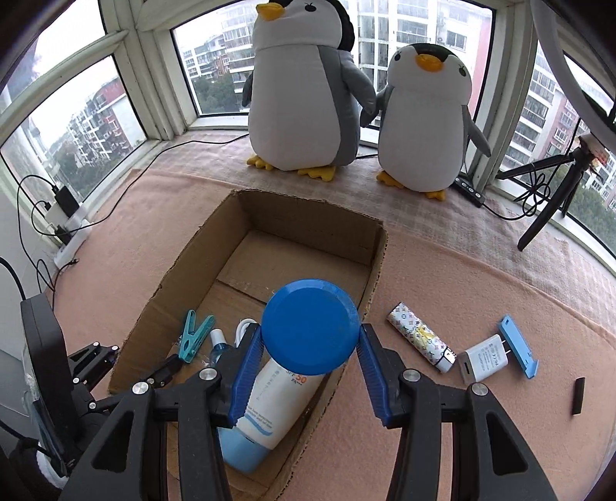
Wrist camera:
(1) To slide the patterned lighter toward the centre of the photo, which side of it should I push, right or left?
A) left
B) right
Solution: B) right
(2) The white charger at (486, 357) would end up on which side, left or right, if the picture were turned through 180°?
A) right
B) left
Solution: B) left
